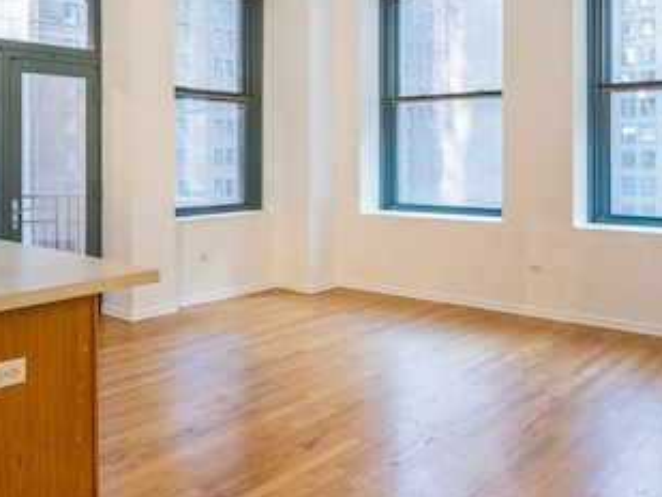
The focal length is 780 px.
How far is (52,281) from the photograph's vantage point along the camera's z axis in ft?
6.38

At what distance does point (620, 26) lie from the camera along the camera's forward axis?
619cm

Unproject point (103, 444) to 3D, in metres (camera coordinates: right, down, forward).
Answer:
(-0.96, 0.84, 3.20)

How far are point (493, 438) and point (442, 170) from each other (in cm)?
385

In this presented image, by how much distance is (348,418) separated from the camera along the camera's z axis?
12.2 feet

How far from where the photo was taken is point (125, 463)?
9.91 ft

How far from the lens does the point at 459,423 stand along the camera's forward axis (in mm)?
3774

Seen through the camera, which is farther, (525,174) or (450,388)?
(525,174)

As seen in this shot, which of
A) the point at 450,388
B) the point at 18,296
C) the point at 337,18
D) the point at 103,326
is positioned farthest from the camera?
the point at 337,18

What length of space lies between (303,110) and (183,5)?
1.38 m

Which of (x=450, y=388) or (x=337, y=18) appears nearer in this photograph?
(x=450, y=388)

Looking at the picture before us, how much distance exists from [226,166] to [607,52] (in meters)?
3.14

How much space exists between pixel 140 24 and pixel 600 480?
4181mm

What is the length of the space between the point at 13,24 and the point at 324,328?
3043 mm

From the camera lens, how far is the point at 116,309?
5807 mm

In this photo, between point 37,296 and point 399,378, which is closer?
point 37,296

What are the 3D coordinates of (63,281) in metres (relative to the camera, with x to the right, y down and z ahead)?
(-0.70, 0.09, 1.95)

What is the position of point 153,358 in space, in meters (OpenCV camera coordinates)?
(-1.08, 0.67, 4.63)

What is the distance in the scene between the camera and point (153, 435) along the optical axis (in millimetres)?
3350

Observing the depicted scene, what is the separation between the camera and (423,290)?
695cm

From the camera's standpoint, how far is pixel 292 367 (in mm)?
4571

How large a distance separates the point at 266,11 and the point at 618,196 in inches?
130

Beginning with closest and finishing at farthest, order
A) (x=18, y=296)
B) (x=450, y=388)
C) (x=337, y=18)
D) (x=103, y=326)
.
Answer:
(x=18, y=296), (x=450, y=388), (x=103, y=326), (x=337, y=18)
